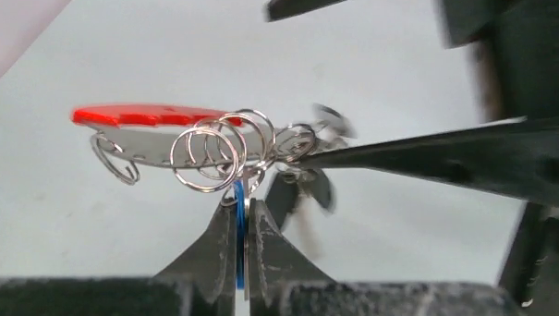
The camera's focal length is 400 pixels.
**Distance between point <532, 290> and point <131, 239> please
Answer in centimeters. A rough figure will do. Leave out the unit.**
43

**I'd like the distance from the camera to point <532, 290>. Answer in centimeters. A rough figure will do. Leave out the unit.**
41

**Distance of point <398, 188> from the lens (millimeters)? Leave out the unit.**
464

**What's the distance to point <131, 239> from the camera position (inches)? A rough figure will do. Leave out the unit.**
18

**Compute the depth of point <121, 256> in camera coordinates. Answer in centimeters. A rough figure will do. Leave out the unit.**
45

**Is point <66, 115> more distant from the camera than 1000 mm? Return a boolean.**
False

